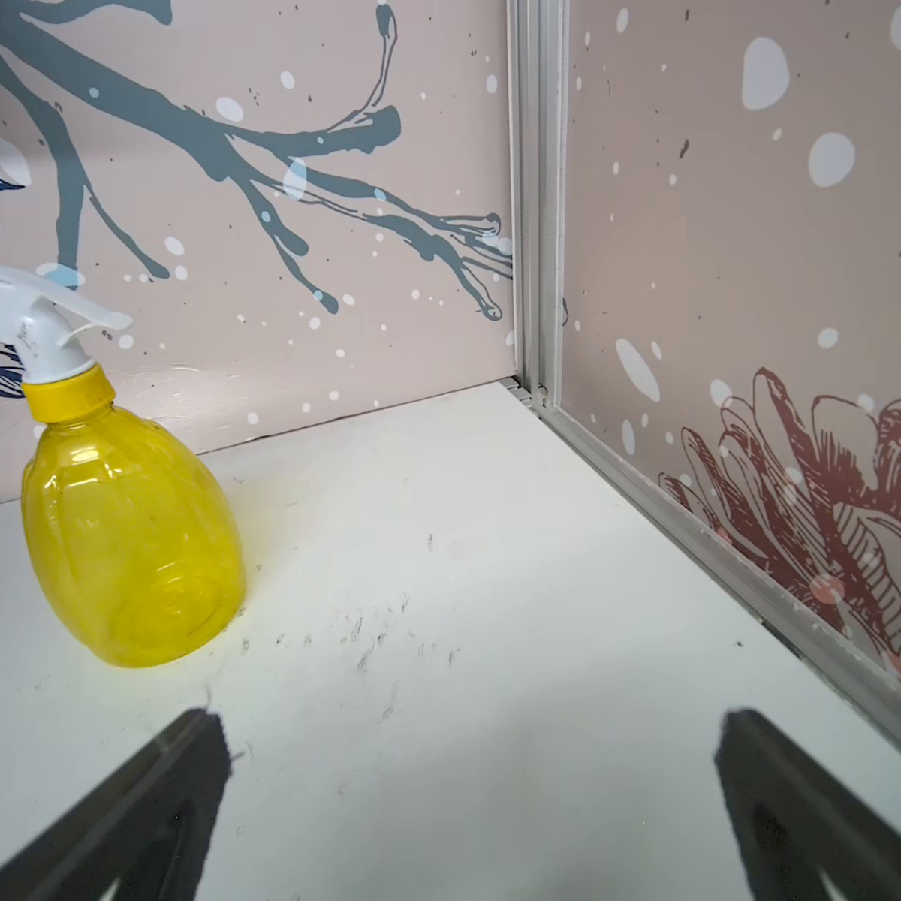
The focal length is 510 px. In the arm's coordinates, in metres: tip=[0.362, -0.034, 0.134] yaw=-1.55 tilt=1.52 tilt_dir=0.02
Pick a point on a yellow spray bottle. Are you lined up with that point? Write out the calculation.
Yellow spray bottle: at (133, 537)
Spot straight below the gripper: below the picture
Error right in the picture ≈ -0.159 m
Error up in the picture ≈ 0.124 m
Picture right, in the arm's axes = (cos(yaw), sin(yaw)) = (cos(-1.55), sin(-1.55)) = (0.021, -1.000)
Picture up, in the arm's axes = (-sin(yaw), cos(yaw)) = (1.000, 0.021)
Move = error right · picture right + error up · picture up = -0.159 · (0.021, -1.000) + 0.124 · (1.000, 0.021) = (0.121, 0.162) m
Target = tip + move = (0.362, -0.034) + (0.121, 0.162) = (0.483, 0.128) m
Length of the move = √(0.121² + 0.162²) = 0.202 m
Lined up (within 0.02 m)? 0.202 ≥ 0.02, so no
